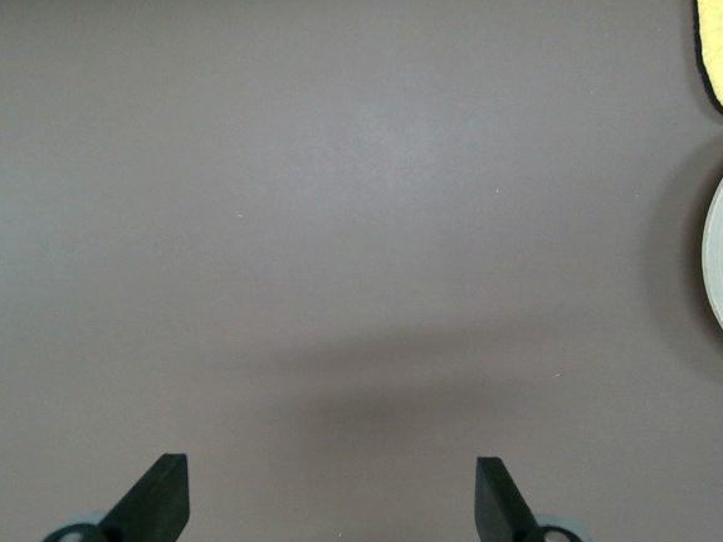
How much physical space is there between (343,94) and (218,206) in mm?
182

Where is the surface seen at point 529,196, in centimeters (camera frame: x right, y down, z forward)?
(17.9, -7.8, 51.6)

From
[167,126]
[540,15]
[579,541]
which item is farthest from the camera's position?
[167,126]

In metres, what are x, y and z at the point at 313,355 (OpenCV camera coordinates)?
(-0.053, 0.094, 0.544)

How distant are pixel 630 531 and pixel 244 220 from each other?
21.94 inches

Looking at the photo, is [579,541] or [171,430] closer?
[579,541]

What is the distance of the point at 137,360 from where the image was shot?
1.835ft

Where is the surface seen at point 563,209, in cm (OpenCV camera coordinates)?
(21.5, -6.5, 51.5)

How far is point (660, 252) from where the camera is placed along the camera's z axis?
0.513 meters

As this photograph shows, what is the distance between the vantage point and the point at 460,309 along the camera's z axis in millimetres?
528

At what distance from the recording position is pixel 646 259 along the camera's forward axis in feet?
1.688

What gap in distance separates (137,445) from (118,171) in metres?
0.317

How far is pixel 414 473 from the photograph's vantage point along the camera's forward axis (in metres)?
0.548

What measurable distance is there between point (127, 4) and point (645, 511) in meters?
0.799

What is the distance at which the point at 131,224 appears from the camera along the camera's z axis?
547 millimetres

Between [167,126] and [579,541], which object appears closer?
[579,541]

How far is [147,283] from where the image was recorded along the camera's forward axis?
0.551m

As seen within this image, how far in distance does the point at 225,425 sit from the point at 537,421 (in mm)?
353

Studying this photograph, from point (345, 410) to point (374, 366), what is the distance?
0.201ft

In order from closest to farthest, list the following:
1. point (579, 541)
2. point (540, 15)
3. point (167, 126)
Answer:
point (579, 541), point (540, 15), point (167, 126)

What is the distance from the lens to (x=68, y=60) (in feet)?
1.761

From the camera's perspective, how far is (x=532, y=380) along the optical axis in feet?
1.740

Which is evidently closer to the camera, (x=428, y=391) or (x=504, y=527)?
(x=504, y=527)
